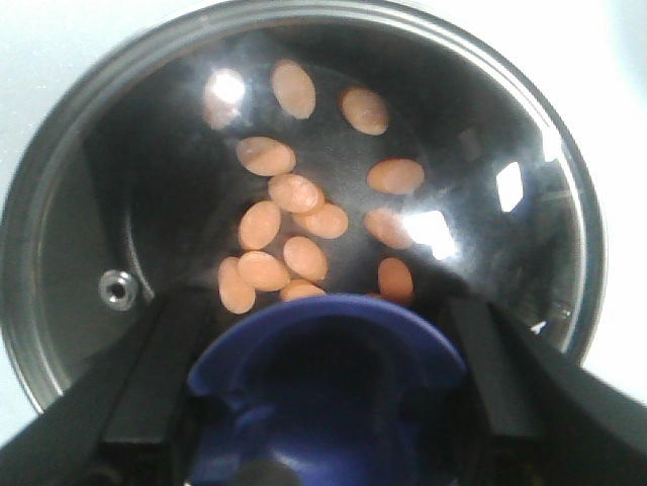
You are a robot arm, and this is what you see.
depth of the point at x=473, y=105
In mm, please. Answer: 169
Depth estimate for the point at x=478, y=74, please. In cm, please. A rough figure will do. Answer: 15
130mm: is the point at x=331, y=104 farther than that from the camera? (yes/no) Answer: Yes
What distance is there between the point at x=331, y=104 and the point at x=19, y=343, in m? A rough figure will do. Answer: 0.15
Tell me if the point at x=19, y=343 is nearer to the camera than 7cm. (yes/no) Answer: No
